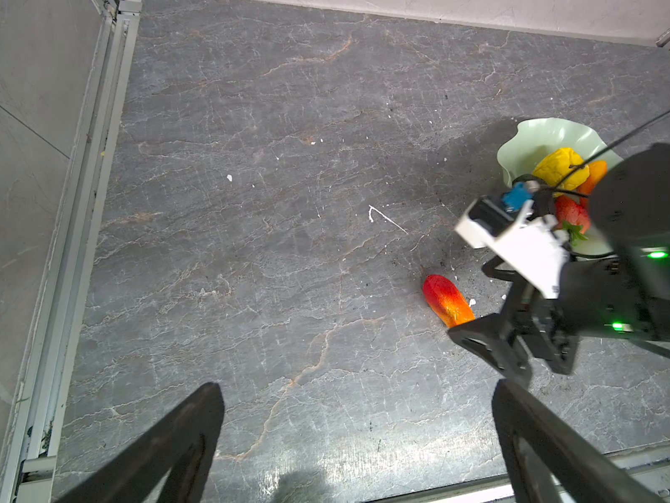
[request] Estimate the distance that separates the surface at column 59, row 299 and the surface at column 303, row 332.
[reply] The actual distance between the surface at column 59, row 299 and the surface at column 303, row 332 is close to 293 millimeters.
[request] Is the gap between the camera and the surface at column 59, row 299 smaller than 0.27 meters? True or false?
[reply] False
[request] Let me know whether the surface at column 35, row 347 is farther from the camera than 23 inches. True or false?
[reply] False
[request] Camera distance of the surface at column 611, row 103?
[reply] In this image, the depth of the surface at column 611, row 103 is roughly 499 millimeters.
